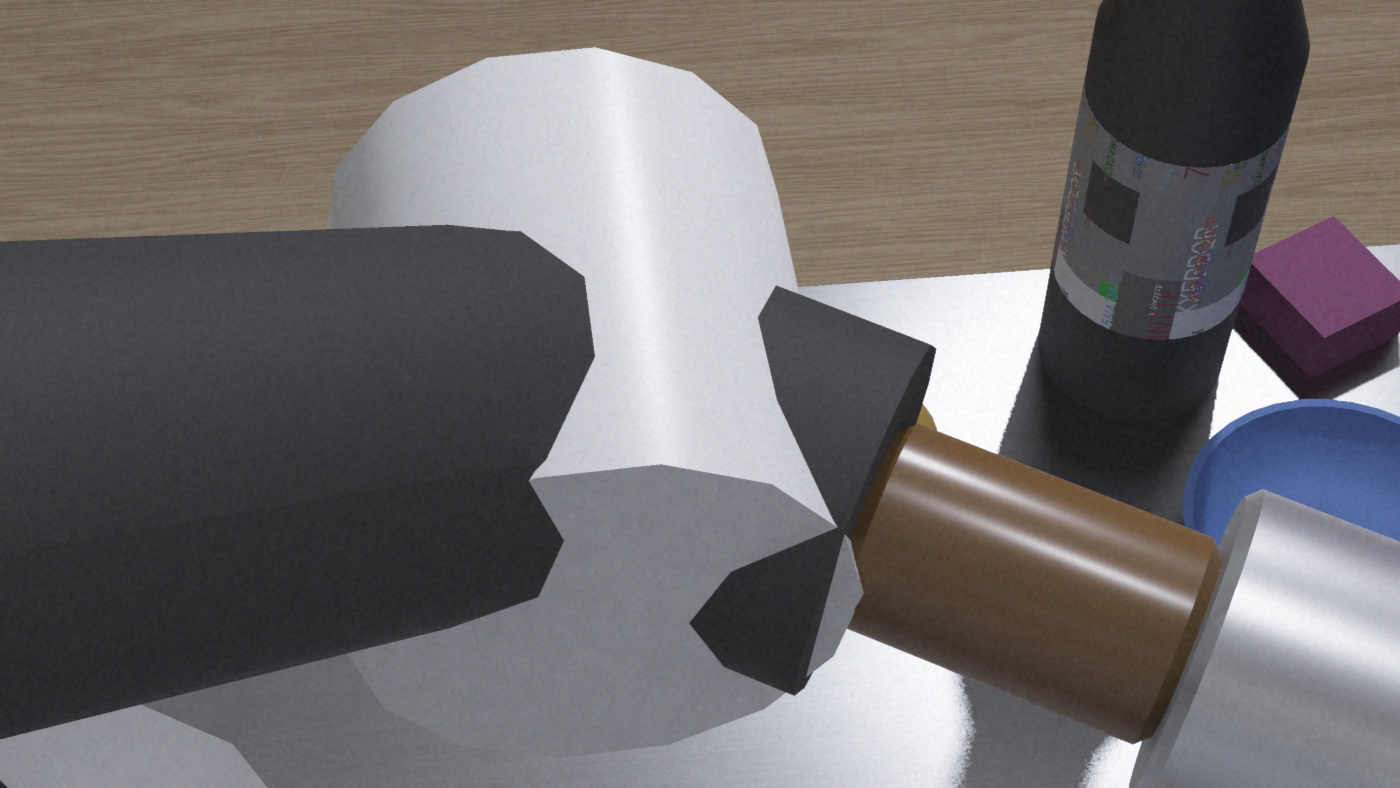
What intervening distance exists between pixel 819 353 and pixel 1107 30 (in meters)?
0.207

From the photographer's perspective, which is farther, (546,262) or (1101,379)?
(1101,379)

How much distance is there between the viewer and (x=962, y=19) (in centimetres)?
192.8

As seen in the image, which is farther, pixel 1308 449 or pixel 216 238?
pixel 1308 449

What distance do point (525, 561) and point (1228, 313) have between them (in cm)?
33.3

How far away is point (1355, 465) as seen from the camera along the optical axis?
0.742 meters

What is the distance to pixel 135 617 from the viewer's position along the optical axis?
386mm

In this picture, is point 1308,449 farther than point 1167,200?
Yes

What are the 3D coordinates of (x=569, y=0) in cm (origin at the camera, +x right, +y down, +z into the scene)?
(-10.6, -31.9, 193.8)

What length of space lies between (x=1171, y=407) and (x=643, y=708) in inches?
11.25

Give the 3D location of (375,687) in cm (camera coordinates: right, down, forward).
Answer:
(-6.9, 6.3, 51.1)

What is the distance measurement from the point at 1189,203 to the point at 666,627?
251 mm

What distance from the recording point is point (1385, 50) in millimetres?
1908

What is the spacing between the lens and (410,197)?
1.708ft

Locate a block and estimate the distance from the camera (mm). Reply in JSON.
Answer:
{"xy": [1322, 296], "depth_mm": 768}

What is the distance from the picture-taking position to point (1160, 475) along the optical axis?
2.453ft

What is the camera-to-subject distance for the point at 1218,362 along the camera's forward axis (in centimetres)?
75.8

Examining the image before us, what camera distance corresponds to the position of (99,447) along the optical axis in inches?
14.75
